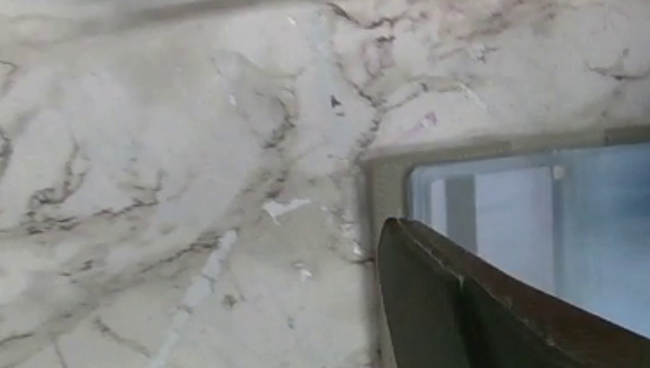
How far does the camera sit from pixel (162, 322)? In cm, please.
roughly 27.6 cm
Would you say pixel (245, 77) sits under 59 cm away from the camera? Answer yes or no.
yes
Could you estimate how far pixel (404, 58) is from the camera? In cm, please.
roughly 29.4 cm
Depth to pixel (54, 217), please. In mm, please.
roughly 259 mm
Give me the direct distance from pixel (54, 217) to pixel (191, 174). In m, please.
roughly 0.052 m
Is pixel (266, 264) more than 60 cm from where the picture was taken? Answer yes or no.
no
